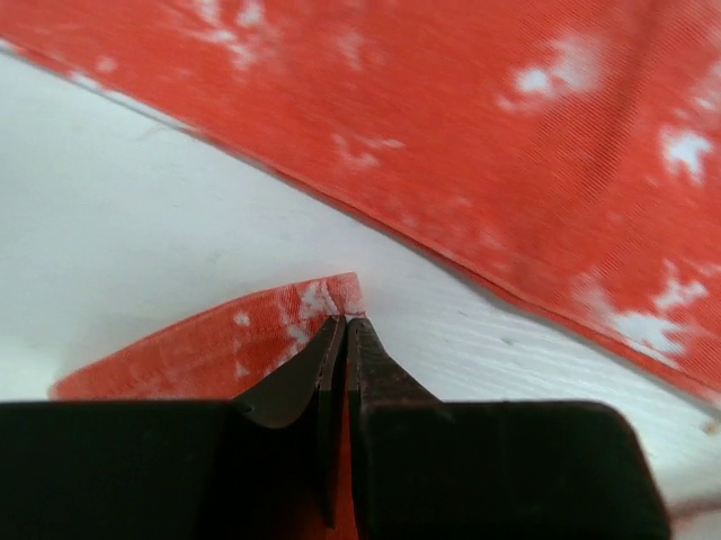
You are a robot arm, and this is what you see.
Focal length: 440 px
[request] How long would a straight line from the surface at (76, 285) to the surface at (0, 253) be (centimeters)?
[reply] 3.5 cm
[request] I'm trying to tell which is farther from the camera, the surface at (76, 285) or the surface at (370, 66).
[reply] the surface at (76, 285)
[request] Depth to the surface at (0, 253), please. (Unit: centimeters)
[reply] 17.4 cm
